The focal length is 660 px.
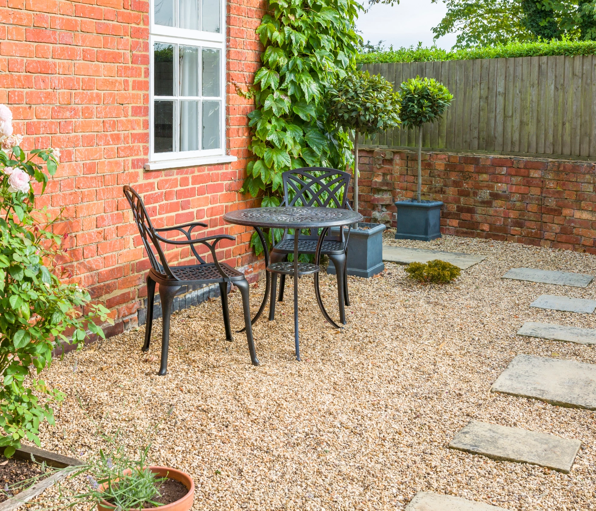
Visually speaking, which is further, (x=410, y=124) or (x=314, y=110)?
(x=410, y=124)

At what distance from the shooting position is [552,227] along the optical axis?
7.63 m

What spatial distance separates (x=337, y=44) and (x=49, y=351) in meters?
4.76

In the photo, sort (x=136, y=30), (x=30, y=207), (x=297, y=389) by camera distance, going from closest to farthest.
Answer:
(x=30, y=207)
(x=297, y=389)
(x=136, y=30)

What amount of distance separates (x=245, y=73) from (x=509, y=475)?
3.97 m

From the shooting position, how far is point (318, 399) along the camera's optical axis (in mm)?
3488

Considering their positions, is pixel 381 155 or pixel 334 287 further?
pixel 381 155

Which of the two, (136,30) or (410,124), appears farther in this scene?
(410,124)

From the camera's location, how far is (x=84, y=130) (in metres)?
4.09

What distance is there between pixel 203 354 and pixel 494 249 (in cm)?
451

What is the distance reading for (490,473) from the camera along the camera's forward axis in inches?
107

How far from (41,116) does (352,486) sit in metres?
2.68

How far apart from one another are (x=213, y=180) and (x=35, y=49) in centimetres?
187

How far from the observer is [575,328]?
475 centimetres

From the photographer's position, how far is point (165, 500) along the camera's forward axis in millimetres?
2006

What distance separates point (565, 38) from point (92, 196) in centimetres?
625

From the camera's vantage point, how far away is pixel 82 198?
411 cm

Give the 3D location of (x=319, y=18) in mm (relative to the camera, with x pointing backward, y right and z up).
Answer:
(-5844, 187, 2102)

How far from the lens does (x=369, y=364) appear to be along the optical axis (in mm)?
4035

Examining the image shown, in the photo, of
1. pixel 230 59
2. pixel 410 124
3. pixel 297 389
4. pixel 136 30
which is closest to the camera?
pixel 297 389

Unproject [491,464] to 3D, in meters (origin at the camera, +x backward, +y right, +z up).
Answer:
(-2.80, 0.82, -0.89)

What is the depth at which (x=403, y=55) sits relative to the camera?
29.2ft

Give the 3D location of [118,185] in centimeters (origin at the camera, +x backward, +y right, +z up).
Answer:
(-438, -120, 46)
